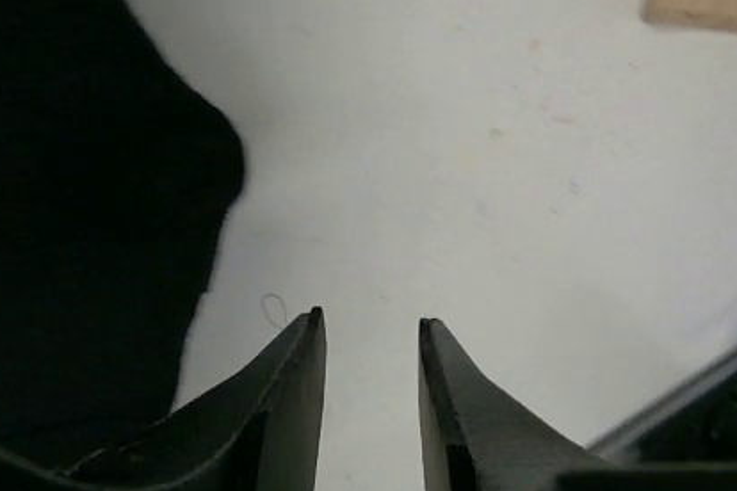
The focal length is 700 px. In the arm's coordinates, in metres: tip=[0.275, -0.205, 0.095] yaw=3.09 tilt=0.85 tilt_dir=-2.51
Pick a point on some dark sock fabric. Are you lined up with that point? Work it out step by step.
Dark sock fabric: pixel (34, 184)
Going straight down, the gripper lands at: (210, 232)
Offset right in the picture ≈ -0.042 m
Offset up in the picture ≈ 0.022 m
Picture right, in the arm's axes = (cos(yaw), sin(yaw)) = (cos(3.09), sin(3.09)) = (-0.999, 0.052)
Picture up, in the arm's axes = (-sin(yaw), cos(yaw)) = (-0.052, -0.999)
Move = offset right × picture right + offset up × picture up = -0.042 × (-0.999, 0.052) + 0.022 × (-0.052, -0.999) = (0.041, -0.024) m
Goal = tip + move = (0.275, -0.205) + (0.041, -0.024) = (0.316, -0.229) m
Length of the move = √(0.041² + (-0.024)²) = 0.048 m
Lined up (within 0.02 m)? 0.048 ≥ 0.02, so no
